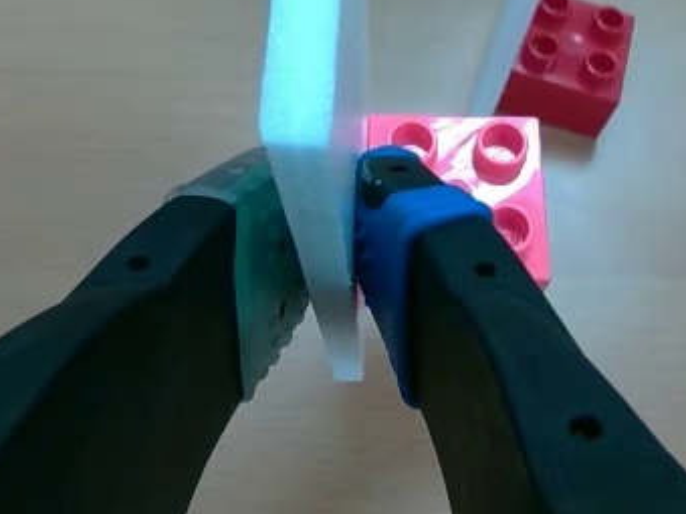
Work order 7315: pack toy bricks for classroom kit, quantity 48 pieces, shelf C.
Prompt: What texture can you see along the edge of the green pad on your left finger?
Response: The edge of the green pad has small ridges or teeth.

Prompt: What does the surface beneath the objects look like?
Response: It's a smooth, pale beige surface that looks like a tabletop.

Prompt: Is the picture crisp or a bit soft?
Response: The picture is a bit soft, with fine detail slightly blurred.

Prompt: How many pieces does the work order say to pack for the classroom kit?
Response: The work order says to pack 48 pieces.

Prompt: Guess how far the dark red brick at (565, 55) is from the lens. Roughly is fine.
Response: approximately 9 inches

